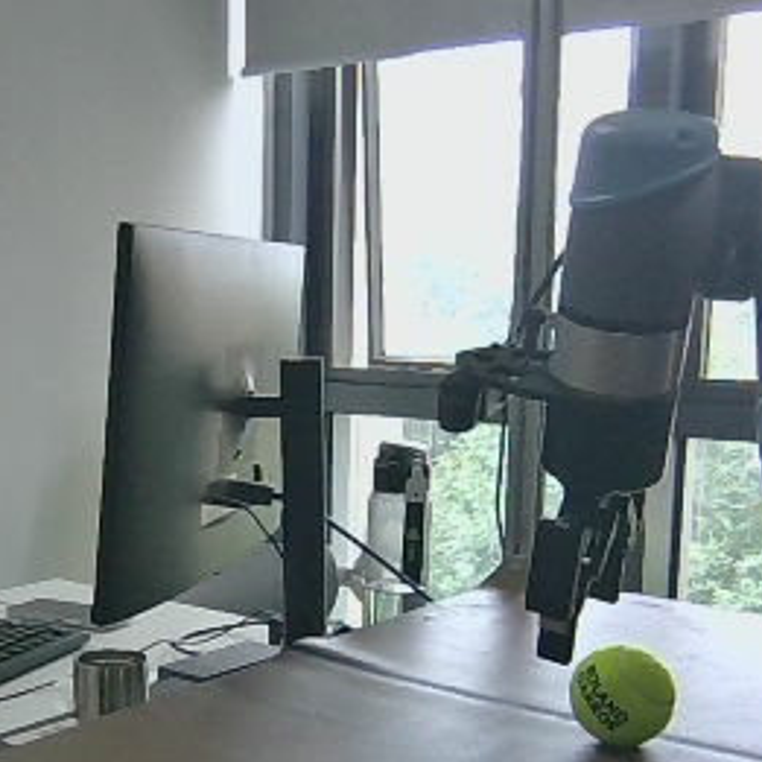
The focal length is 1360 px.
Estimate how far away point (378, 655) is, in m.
1.137
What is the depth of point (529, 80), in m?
1.326
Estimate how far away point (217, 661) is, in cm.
136.5
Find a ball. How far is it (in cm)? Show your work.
Pixel: (623, 693)
Opposite edges: (587, 730), (657, 660)
Size in pixels = √((657 − 587)² + (730 − 660)²) = 99 px
Physical size ≈ 6.5 cm
Distance = focal length × physical size ÷ size in pixels = 1360 × 6.5 ÷ 99 = 89.3 cm
